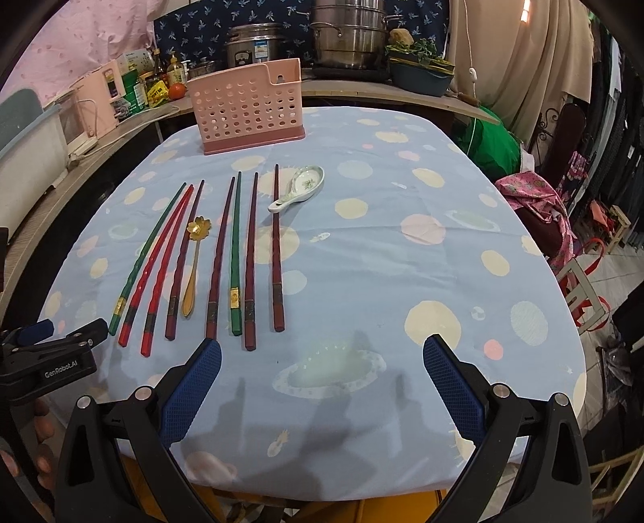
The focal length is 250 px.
Of the point at [381, 374] and the pink holder seen at [250, 110], the more distant from the viewpoint is the pink holder seen at [250, 110].
Of the point at [353, 448] and the point at [389, 70], the more distant from the viewpoint is the point at [389, 70].
Of the point at [183, 425] and the point at [162, 127], the more distant from the viewpoint is the point at [162, 127].
Measured point to point, the point at [381, 374] and the pink holder seen at [250, 110] are 15.8 inches apart.
